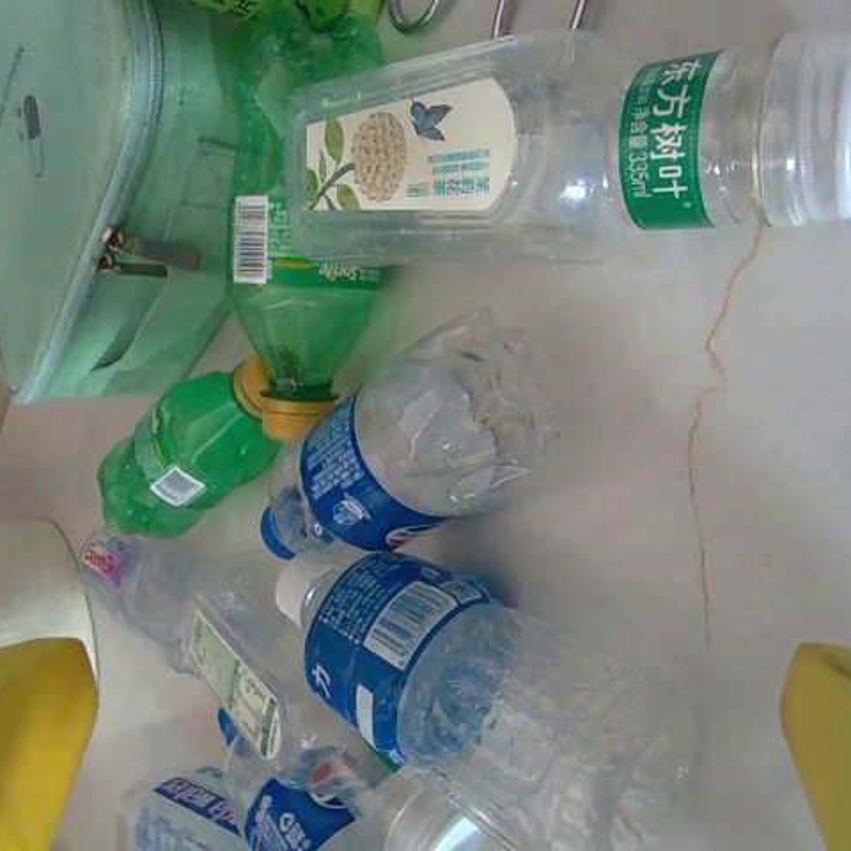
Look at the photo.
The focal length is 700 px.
**If the robot picked up the mint-green case at pixel 96,123, would it need to carry it left or right to reach the long bottle at pixel 561,743?**
right

**gripper close to the green bottle at pixel 197,444: should it move right or left to line up?**
left

**In camera depth, does carrying the green bottle at pixel 197,444 to the long bottle at pixel 561,743 take it farther from the lens or closer to the lens?**
closer

**Would the gripper fingertips overshoot the mint-green case at pixel 96,123 given a forward move of 31 cm?**
yes

**Which vertical direction in the frame gets the mint-green case at pixel 96,123 over to the green bottle at pixel 197,444?**
down

